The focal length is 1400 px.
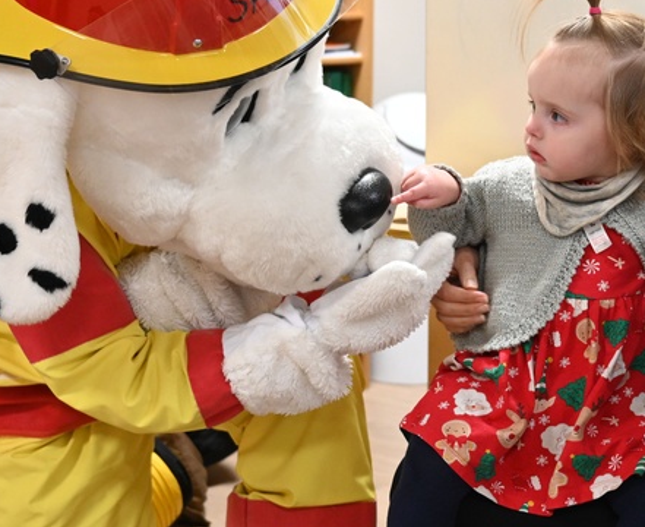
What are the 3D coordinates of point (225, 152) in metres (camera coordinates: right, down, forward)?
(-0.11, -0.12, 1.55)

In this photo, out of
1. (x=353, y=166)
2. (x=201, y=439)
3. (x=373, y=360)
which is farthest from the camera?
(x=373, y=360)

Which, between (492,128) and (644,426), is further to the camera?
(492,128)

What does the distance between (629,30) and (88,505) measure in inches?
35.9

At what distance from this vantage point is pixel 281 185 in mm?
1548

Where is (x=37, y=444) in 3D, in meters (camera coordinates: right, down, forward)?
(-0.37, 0.24, 1.83)

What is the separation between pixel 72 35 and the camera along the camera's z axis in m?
1.47

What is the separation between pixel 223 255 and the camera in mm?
1582

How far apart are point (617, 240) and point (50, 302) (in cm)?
65

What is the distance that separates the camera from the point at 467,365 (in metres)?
1.66

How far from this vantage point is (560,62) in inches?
61.9

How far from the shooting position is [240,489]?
6.02ft

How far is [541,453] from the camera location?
161 cm

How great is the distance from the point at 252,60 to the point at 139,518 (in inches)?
28.1

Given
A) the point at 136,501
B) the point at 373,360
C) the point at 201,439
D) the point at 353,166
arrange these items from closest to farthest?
the point at 353,166 < the point at 136,501 < the point at 201,439 < the point at 373,360

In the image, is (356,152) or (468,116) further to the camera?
(468,116)

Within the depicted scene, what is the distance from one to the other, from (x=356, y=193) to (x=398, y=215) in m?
0.67

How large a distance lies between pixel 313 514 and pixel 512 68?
78 cm

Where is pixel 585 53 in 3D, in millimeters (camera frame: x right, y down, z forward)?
(292, -232, 1561)

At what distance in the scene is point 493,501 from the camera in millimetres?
1663

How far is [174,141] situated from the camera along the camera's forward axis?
60.0 inches

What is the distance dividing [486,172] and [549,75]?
192 mm

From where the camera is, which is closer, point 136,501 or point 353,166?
point 353,166
